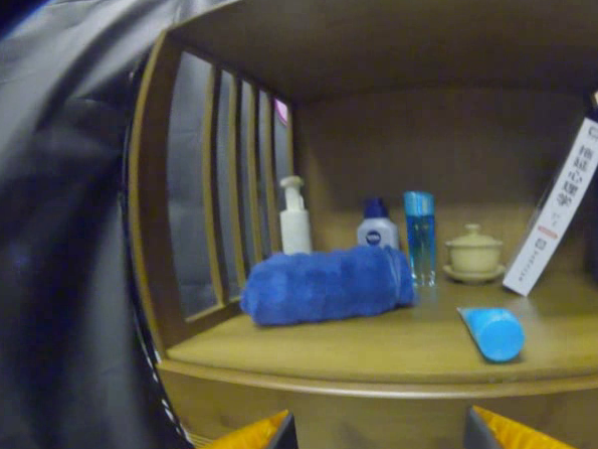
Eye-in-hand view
What's the camera depth reading for the tall blue bottle at pixel (419, 236)? -> Looks like 421 millimeters.
How far is the small white-and-blue bottle at pixel (378, 225) located from the white pump bottle at pixel (292, 216)? -> That's roughly 124 millimeters.
How far off is the saucer at pixel (473, 277) from whoever took this picture? -> 363 millimeters, roughly.
Quick one: depth of the wooden cabinet at pixel (434, 419)? -> 147 millimeters or so.
